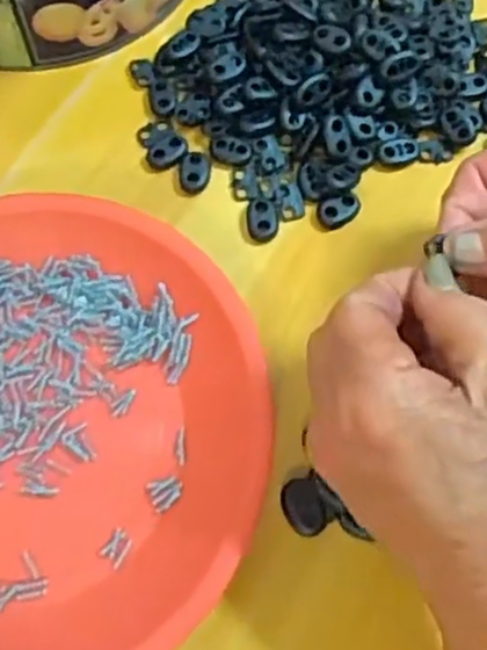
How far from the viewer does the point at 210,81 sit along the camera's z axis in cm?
39.5

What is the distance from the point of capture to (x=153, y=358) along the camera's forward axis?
356mm

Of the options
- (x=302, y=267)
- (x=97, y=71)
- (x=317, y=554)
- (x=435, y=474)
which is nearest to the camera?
(x=435, y=474)

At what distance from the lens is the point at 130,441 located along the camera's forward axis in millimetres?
346

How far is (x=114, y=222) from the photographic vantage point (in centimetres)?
35.7

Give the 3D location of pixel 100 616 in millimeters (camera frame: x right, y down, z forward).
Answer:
(-51, 102, 314)

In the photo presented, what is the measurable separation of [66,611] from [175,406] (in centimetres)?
8.4

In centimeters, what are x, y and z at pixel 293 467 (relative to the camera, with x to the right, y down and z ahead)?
(2.0, 5.6, 34.4)

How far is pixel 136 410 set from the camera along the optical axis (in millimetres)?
350

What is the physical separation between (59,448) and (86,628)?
0.223ft

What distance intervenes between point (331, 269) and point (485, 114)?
0.376 feet

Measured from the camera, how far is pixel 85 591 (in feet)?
1.062

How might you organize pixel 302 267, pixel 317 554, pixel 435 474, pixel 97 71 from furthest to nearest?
pixel 97 71, pixel 302 267, pixel 317 554, pixel 435 474

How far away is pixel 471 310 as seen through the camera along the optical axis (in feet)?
0.920

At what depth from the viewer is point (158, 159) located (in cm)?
39.0

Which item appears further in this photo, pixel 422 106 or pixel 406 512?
pixel 422 106

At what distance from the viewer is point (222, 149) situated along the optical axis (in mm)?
391

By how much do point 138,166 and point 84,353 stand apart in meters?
0.097

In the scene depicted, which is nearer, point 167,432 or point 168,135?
point 167,432

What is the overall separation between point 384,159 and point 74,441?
19.2cm

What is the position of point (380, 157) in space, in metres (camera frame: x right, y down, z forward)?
(0.067, -0.082, 0.389)

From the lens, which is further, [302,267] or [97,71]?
[97,71]

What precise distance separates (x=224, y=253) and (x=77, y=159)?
0.292 ft
